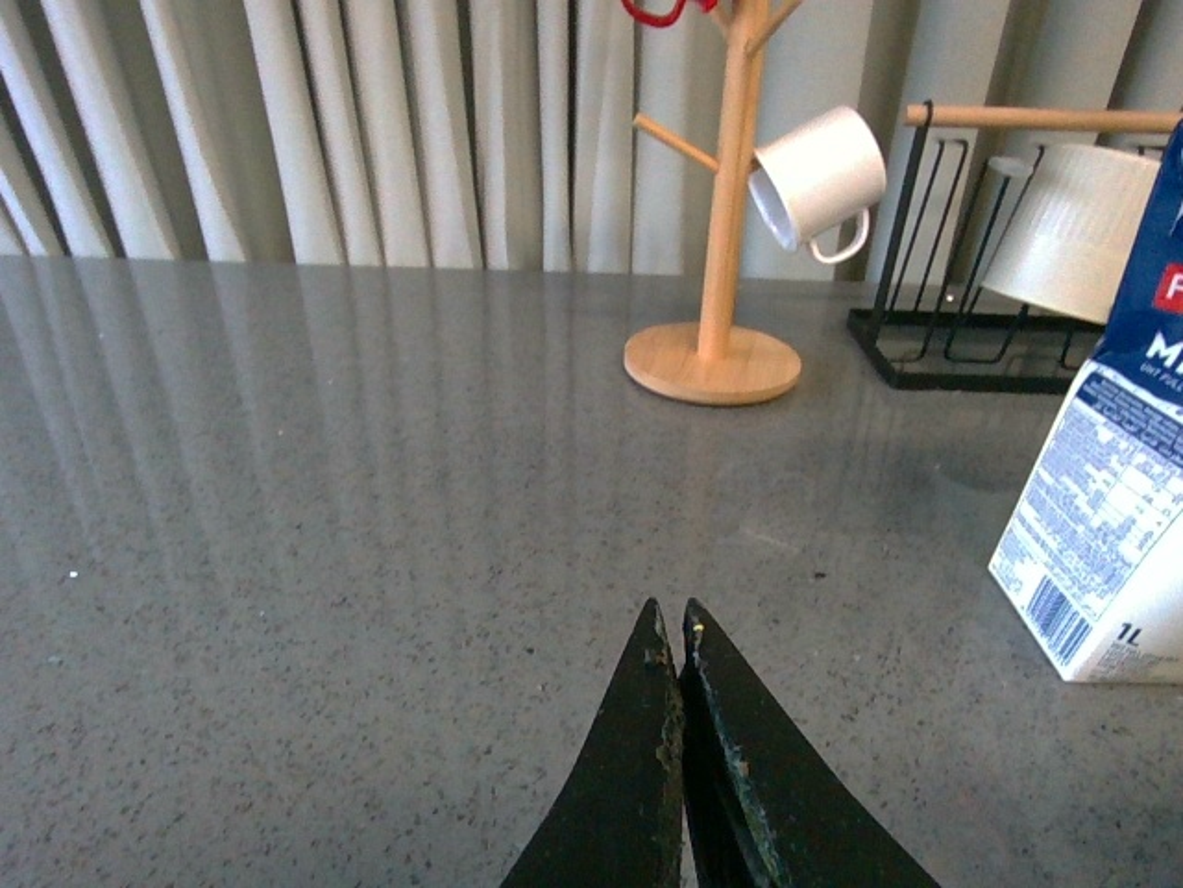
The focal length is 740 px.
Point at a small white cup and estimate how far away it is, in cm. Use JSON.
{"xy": [819, 178], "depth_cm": 45.2}
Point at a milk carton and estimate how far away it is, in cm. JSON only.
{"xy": [1106, 518], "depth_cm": 27.5}
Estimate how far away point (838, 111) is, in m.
0.46
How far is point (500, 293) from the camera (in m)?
0.68
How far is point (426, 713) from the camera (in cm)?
26.7
